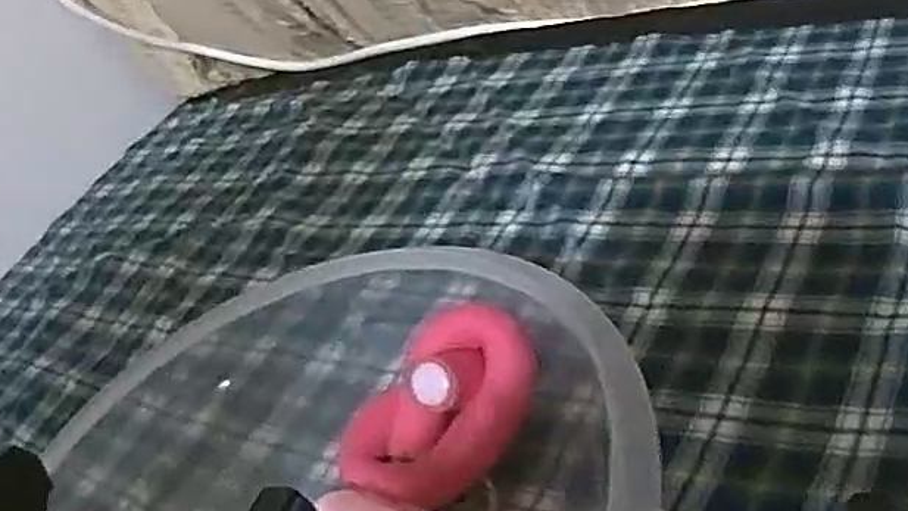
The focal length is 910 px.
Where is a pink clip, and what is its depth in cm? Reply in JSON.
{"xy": [437, 432], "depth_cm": 24.0}
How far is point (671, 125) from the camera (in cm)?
35.8
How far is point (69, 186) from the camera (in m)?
0.580
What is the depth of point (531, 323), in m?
0.249
